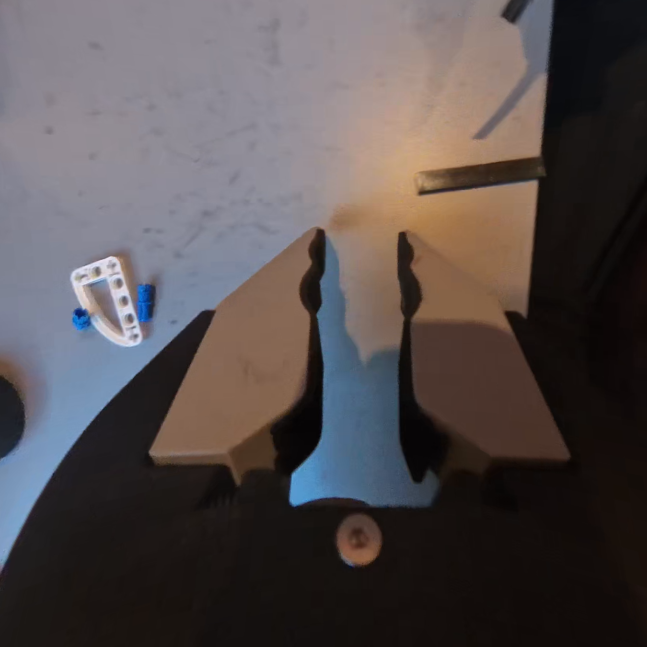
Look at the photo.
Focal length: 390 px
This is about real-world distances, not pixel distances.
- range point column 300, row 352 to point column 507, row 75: 0.135 m
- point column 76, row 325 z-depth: 0.178 m
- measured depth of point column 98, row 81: 0.168 m
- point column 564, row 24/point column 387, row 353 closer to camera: point column 387, row 353
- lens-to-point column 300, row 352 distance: 0.085 m
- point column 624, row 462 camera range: 0.061 m
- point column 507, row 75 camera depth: 0.131 m
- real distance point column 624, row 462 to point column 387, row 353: 0.099 m
